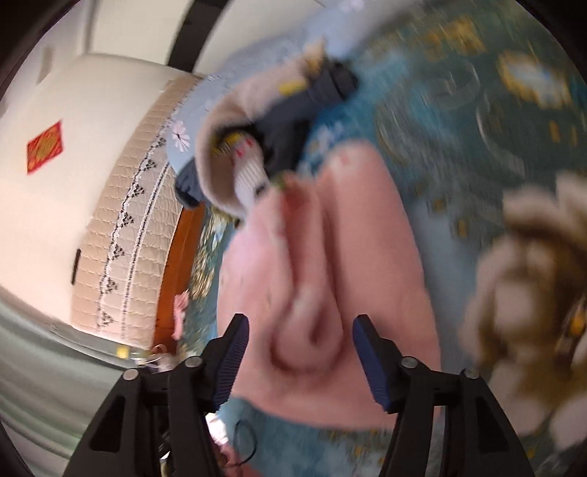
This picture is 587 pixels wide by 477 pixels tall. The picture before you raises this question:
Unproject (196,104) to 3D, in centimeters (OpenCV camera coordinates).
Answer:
(-41.0, -62.6, 69.9)

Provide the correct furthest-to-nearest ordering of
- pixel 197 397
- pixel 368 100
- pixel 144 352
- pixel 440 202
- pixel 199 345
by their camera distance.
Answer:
pixel 144 352, pixel 199 345, pixel 368 100, pixel 440 202, pixel 197 397

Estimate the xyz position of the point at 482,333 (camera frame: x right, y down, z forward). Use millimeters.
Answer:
(111, 45, 94)

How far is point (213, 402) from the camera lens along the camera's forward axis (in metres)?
0.06

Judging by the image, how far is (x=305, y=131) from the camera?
14.24 inches

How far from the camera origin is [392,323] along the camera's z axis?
0.12 metres

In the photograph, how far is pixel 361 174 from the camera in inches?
5.84

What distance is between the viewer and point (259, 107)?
0.32 m

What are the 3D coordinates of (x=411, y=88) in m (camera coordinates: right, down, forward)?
(0.135, -0.198, 0.182)

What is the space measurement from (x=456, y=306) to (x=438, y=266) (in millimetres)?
31

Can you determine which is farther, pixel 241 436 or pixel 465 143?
pixel 241 436

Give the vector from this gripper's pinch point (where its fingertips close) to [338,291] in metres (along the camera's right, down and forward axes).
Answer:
(0.026, -0.014, 0.013)

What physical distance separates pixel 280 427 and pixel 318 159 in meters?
0.38

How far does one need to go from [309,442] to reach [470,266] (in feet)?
0.74

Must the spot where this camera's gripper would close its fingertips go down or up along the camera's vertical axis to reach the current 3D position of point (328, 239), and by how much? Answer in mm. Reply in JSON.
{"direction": "up", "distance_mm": 49}

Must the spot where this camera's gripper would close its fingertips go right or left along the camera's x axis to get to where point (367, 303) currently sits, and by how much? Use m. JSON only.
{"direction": "right", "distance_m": 0.041}

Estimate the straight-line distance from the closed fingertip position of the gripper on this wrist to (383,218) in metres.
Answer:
0.08

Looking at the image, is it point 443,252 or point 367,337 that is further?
point 443,252

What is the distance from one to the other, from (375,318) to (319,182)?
0.11m

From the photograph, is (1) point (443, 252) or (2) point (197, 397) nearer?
(2) point (197, 397)

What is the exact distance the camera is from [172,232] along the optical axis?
976mm

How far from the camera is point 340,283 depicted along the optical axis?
14.2 centimetres

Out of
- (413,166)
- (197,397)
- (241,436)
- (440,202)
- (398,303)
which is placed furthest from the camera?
(241,436)

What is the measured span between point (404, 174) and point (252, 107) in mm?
285

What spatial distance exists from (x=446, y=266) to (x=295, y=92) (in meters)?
0.33

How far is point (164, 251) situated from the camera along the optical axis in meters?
0.94

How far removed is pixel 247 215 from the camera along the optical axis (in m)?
0.40
